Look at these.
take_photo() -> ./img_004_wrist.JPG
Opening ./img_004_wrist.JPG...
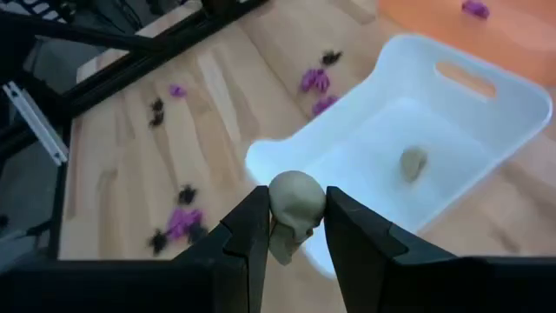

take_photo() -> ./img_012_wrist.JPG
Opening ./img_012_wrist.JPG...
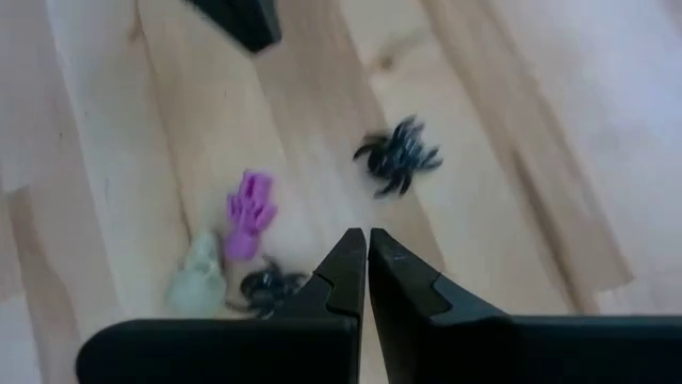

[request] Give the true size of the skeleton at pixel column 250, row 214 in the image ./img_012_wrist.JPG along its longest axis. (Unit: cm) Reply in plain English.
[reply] Physically, the skeleton at pixel column 250, row 214 in the image ./img_012_wrist.JPG is about 3.4 centimetres in length.
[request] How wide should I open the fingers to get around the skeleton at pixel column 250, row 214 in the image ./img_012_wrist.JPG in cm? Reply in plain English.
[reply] The breadth of the skeleton at pixel column 250, row 214 in the image ./img_012_wrist.JPG is about 1.7 centimetres.
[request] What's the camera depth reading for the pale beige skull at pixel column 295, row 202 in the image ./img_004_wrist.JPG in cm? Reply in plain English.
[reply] The pale beige skull at pixel column 295, row 202 in the image ./img_004_wrist.JPG lies at roughly 9.7 centimetres from the camera.
